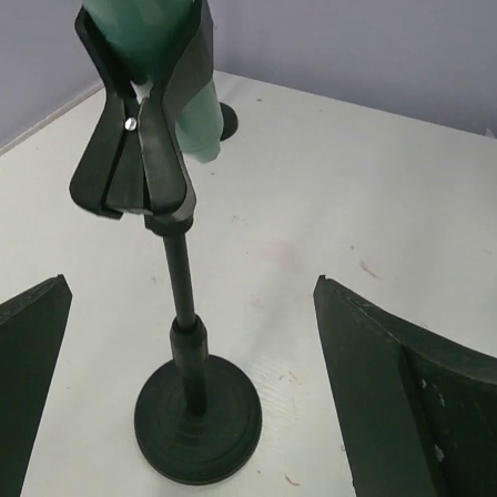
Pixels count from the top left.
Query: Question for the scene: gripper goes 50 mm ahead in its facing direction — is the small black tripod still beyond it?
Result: No.
